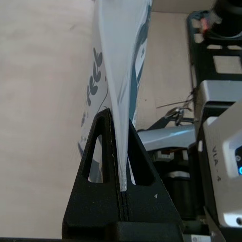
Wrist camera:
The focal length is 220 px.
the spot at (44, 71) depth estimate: 259 millimetres
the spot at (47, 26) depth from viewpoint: 290 millimetres
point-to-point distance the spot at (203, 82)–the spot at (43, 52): 338 millimetres
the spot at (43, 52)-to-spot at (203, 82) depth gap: 208 millimetres
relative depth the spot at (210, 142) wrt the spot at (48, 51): 157 millimetres
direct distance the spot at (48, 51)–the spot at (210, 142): 327 millimetres
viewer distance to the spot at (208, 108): 462 millimetres
